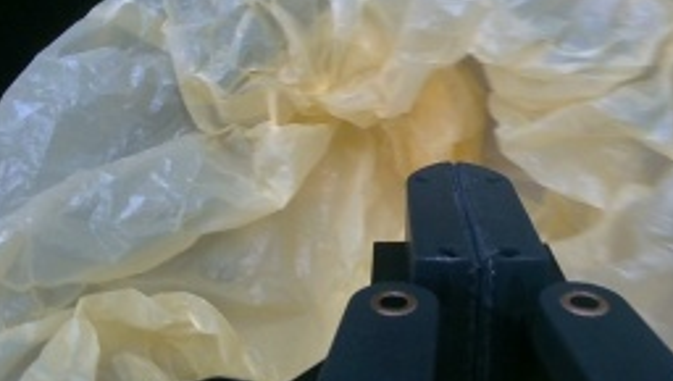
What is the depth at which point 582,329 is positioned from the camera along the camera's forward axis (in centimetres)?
6.4

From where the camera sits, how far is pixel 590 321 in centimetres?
6.6

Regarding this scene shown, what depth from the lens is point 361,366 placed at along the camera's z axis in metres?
0.062

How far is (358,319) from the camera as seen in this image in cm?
7.0

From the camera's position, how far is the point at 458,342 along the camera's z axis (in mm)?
82

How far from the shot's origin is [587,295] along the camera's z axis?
7.1 centimetres
